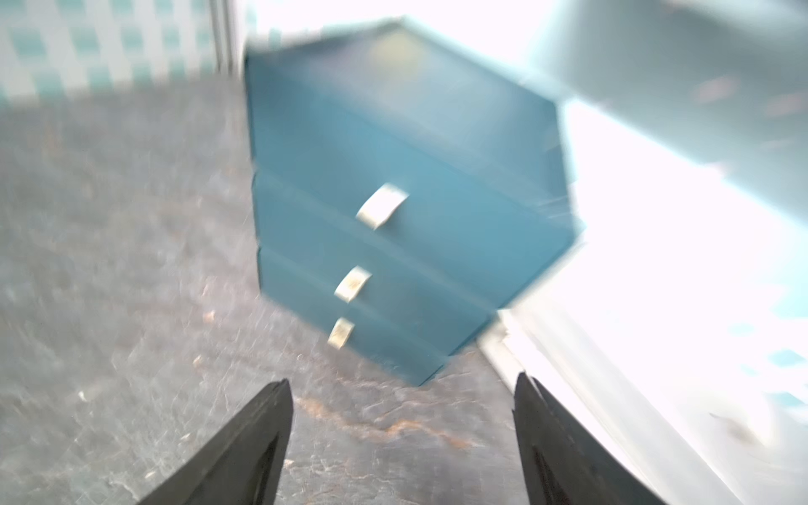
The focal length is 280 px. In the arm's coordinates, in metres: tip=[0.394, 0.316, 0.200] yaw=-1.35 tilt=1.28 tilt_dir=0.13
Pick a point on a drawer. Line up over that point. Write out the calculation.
Drawer: pixel (410, 360)
Where the gripper would land: (327, 491)
Error right in the image ≈ 0.050 m
Error up in the image ≈ 0.078 m
Image right, in the arm's axes = (cos(yaw), sin(yaw)) = (cos(-1.35), sin(-1.35)) = (0.219, -0.976)
Image up, in the arm's axes = (-sin(yaw), cos(yaw)) = (0.976, 0.219)
Move = error right × image right + error up × image up = 0.050 × (0.219, -0.976) + 0.078 × (0.976, 0.219) = (0.087, -0.032) m
New position = tip + move = (0.394, 0.316) + (0.087, -0.032) = (0.481, 0.284) m
Distance to move = √(0.087² + (-0.032)²) = 0.093 m
Lined up before moving (within 0.02 m)? 0.093 ≥ 0.02, so no
